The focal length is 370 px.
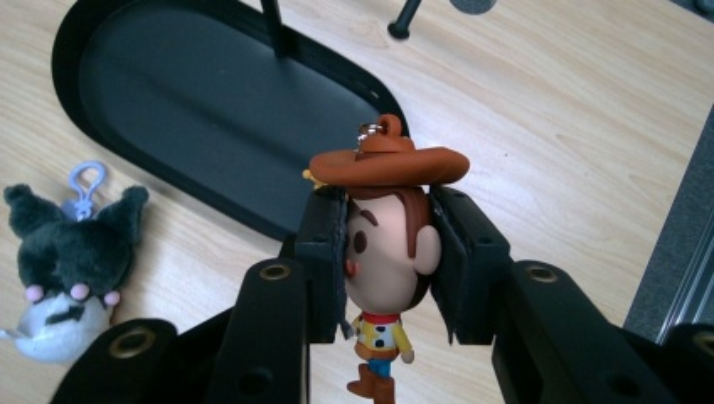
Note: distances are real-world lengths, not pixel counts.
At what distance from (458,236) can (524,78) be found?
1.014 ft

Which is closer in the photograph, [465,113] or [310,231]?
[310,231]

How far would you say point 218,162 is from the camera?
0.306 m

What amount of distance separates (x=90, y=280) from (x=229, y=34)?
224mm

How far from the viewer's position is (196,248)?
0.301m

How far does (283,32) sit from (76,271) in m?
0.232

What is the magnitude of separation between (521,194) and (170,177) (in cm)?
29.9

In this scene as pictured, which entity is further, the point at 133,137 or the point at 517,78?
the point at 517,78

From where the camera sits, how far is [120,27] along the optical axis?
0.313 meters

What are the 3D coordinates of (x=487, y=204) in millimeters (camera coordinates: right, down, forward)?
(114, 3, 319)

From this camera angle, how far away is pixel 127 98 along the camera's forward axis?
307 millimetres

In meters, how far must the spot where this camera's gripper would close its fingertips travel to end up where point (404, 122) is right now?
0.214

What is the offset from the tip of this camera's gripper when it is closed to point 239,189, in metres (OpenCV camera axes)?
(-0.106, -0.017, 0.193)

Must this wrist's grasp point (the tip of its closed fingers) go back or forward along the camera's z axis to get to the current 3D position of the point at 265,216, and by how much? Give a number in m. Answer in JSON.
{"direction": "forward", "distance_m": 0.192}

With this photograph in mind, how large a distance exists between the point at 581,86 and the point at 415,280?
1.109 ft

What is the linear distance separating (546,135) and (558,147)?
0.049 ft

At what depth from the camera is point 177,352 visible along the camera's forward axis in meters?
0.061

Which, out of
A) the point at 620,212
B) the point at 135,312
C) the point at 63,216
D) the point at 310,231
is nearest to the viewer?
the point at 310,231

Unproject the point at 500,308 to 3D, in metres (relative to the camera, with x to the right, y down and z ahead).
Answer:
(0.030, 0.022, 0.075)

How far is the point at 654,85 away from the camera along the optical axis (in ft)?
1.119

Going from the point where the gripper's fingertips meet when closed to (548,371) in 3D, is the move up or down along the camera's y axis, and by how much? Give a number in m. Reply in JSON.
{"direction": "down", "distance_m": 0.019}

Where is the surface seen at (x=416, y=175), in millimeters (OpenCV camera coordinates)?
(15, -6, 90)

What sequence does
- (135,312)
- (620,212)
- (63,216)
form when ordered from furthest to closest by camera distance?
(620,212) > (135,312) > (63,216)

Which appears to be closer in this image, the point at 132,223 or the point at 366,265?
the point at 366,265

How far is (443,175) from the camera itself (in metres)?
0.092

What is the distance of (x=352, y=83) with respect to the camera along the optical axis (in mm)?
318

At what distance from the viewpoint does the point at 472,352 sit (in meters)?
0.305
